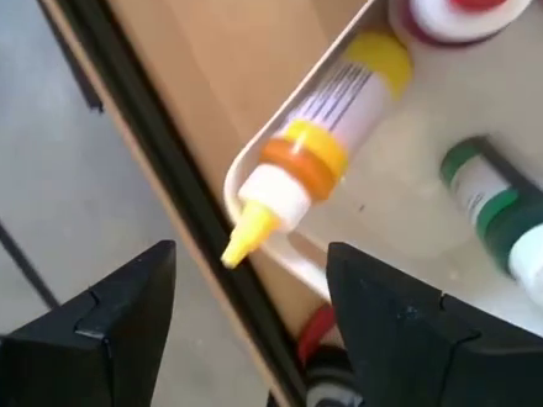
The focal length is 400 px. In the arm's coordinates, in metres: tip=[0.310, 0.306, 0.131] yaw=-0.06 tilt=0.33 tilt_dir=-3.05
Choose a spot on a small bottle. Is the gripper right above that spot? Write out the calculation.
Small bottle: pixel (310, 148)
Spot straight below the gripper: (280, 194)
Offset right in the picture ≈ 0.008 m
Offset up in the picture ≈ 0.016 m
Picture right, in the arm's axes = (cos(yaw), sin(yaw)) = (cos(-0.06), sin(-0.06)) = (0.998, -0.060)
Picture up, in the arm's axes = (-sin(yaw), cos(yaw)) = (0.060, 0.998)
Move = offset right × picture right + offset up × picture up = 0.008 × (0.998, -0.060) + 0.016 × (0.060, 0.998) = (0.009, 0.015) m
Target = tip + move = (0.310, 0.306) + (0.009, 0.015) = (0.319, 0.321) m
Distance to move = √(0.009² + 0.015²) = 0.017 m
Lined up (within 0.02 m)? 0.017 < 0.02, so yes
